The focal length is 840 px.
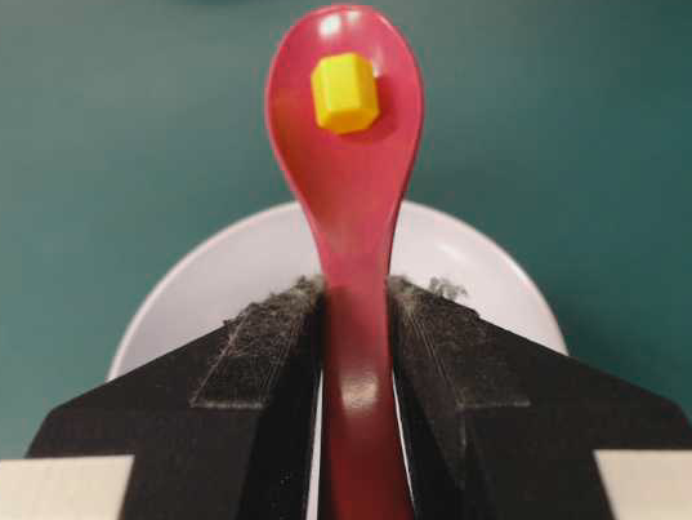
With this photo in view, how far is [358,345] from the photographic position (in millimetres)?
137

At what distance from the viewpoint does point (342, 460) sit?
126 millimetres

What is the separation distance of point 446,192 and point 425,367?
27.3 centimetres

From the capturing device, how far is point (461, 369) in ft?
0.320

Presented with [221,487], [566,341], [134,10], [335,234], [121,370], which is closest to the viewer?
[221,487]

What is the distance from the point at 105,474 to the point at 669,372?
0.924ft

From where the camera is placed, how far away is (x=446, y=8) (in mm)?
432

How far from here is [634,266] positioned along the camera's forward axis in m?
0.343

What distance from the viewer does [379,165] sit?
156 millimetres

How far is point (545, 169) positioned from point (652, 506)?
0.311m

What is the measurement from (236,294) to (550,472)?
0.244 m

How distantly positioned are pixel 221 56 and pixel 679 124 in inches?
8.90

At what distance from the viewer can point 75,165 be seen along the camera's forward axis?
0.409 meters

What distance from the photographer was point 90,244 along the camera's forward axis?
0.385 meters

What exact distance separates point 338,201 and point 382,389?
0.038 m

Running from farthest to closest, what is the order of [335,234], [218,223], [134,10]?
[134,10]
[218,223]
[335,234]

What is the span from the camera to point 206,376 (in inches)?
3.77

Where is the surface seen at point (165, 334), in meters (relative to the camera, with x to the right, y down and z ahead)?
(-0.063, 0.026, 0.295)

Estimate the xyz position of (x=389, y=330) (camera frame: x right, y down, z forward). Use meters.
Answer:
(0.007, 0.012, 0.138)

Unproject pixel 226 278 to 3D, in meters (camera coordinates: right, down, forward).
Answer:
(-0.044, 0.007, 0.309)

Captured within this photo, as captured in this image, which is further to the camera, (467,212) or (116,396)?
(467,212)

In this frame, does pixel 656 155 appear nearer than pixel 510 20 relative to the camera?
Yes

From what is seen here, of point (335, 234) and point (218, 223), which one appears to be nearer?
point (335, 234)
